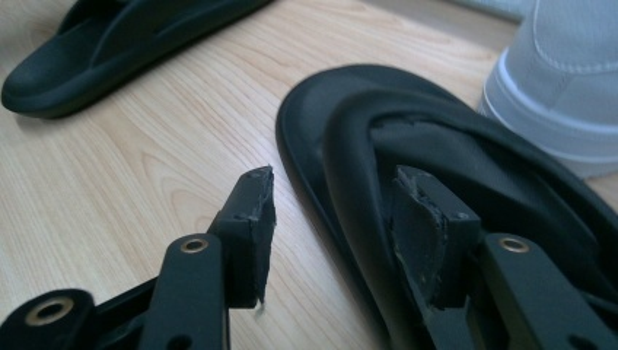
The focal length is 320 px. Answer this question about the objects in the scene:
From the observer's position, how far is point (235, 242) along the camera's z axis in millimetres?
74

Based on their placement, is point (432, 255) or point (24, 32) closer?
point (432, 255)

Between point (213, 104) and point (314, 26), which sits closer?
point (213, 104)

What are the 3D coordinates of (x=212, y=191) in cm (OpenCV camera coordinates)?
(-6.1, 1.1, 20.3)

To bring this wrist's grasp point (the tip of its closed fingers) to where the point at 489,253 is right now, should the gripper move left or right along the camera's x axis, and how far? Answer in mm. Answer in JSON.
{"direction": "right", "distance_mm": 29}

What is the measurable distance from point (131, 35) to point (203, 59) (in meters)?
0.057

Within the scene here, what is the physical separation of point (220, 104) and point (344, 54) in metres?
0.106

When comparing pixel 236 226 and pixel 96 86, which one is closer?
pixel 236 226

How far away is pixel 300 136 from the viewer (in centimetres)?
19.9

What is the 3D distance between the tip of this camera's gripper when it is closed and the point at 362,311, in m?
0.073

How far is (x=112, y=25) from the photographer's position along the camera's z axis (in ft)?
0.803

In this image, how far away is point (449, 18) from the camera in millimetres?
258

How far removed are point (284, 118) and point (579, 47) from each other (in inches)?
5.95

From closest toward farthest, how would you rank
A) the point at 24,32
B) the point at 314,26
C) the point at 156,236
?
the point at 156,236, the point at 314,26, the point at 24,32

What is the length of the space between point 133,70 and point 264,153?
15.2cm

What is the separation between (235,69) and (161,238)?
5.90 inches

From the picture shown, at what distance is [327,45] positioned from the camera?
10.36 inches

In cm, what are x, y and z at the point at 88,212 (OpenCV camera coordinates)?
(-14.6, 2.5, 20.9)

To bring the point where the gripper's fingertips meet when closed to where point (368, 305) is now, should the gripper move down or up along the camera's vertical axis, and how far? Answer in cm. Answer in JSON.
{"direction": "down", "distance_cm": 5.5}

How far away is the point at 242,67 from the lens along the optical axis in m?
0.265

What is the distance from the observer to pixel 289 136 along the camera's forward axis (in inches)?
7.98

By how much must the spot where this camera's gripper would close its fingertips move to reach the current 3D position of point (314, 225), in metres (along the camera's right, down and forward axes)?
(-0.006, 0.022, 0.066)

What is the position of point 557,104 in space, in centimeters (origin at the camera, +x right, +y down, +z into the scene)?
(11.4, -3.2, 14.3)

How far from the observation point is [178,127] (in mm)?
238

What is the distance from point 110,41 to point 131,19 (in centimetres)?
2.4

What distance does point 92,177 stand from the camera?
225mm

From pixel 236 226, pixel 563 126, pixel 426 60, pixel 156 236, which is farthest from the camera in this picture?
pixel 426 60
